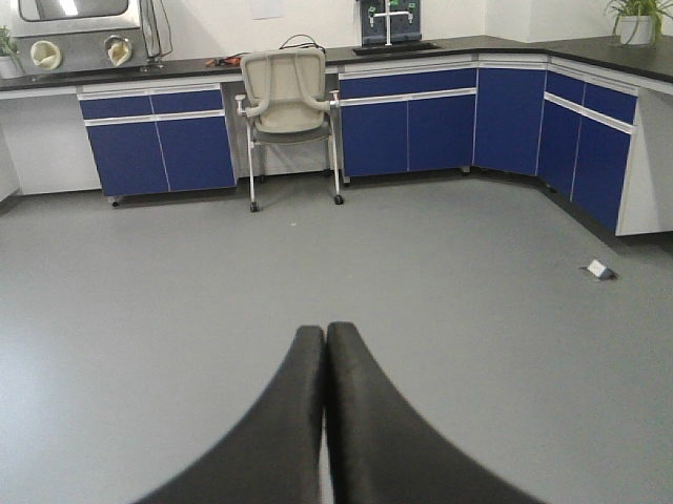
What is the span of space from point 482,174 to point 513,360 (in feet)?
5.806

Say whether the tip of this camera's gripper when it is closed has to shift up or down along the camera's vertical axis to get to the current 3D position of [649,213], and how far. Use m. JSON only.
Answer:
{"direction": "up", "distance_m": 0.089}

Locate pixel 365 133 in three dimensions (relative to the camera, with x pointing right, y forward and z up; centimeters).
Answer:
(23.8, 298.2, 54.8)

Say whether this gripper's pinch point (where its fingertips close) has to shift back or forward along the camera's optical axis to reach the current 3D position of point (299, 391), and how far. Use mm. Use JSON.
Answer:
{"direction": "back", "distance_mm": 36}

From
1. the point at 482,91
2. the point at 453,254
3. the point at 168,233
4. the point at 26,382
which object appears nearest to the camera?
the point at 26,382

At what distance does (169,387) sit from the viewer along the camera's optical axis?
5.191 feet

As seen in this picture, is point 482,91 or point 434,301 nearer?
point 434,301

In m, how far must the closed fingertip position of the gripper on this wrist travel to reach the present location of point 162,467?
1.382

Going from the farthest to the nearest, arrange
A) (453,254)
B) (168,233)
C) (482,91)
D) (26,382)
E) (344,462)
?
1. (482,91)
2. (168,233)
3. (453,254)
4. (26,382)
5. (344,462)

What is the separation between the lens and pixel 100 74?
2.860 metres

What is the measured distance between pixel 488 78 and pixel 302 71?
1032 mm

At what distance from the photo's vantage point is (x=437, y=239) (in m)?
2.372

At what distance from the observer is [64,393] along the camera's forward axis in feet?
5.256

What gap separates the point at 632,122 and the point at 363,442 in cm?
225.6

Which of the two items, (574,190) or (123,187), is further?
(123,187)

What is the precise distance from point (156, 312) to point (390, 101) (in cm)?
172.8

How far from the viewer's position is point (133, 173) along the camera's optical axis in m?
2.991

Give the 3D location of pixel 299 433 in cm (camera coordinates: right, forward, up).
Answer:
(-0.4, 7.3, -2.9)

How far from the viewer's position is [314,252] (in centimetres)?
235.7

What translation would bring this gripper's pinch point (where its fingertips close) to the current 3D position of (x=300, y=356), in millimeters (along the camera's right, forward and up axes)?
(-5, -23, 6)

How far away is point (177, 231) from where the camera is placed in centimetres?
270.9

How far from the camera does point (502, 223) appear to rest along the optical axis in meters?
2.489

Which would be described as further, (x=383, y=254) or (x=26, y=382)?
(x=383, y=254)

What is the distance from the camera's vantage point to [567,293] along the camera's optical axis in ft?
6.192

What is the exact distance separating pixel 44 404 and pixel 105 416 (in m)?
0.226

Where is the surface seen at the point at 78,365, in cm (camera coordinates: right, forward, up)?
(-81.7, 172.1, -45.9)

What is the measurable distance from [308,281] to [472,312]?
65.6 cm
